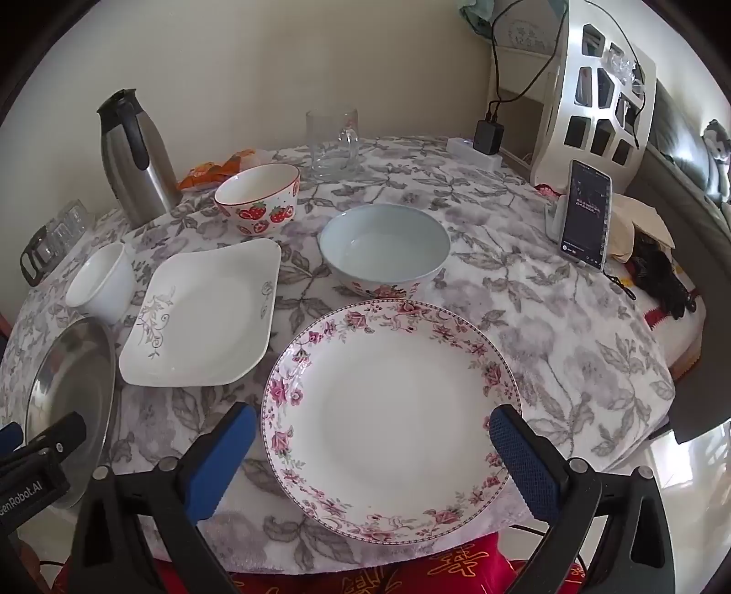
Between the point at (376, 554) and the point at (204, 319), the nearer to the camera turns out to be the point at (376, 554).
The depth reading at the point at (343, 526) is 5.2 in.
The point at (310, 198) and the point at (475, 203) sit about 9.5 in from each other.
